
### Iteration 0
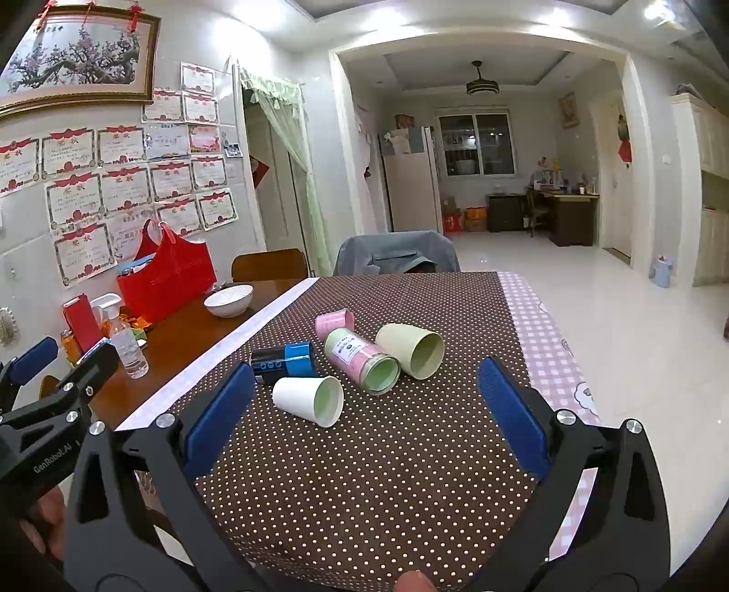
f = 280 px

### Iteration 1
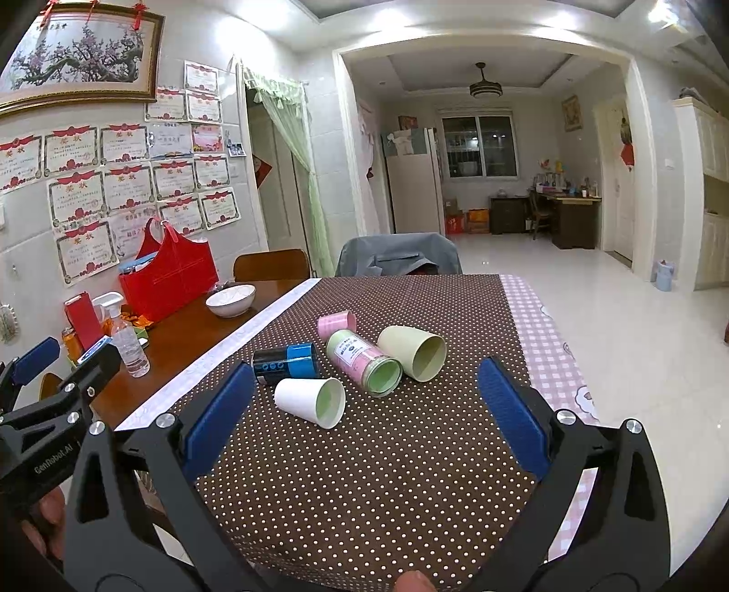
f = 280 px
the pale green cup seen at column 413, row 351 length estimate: 12 cm.

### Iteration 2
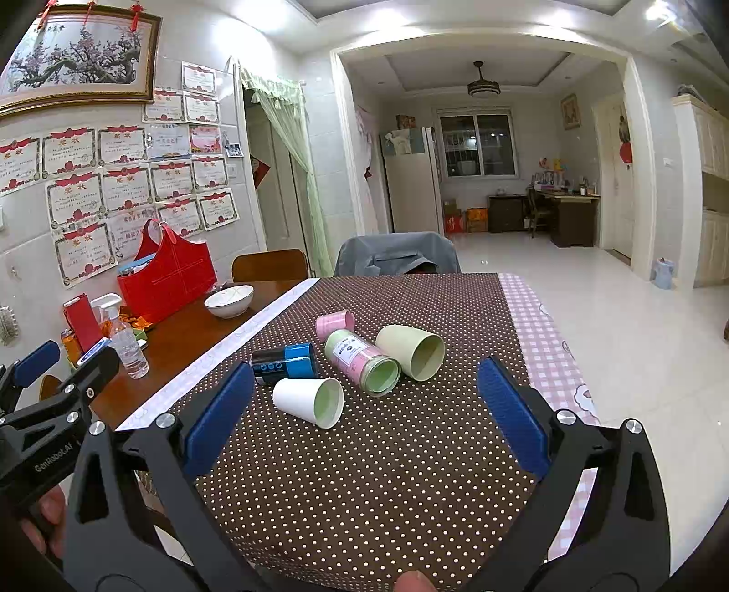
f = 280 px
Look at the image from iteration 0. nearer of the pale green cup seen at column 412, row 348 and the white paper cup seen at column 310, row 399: The white paper cup.
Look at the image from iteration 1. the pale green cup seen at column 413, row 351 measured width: 7 cm.
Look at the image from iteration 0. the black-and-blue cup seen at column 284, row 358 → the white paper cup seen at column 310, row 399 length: 12 cm.
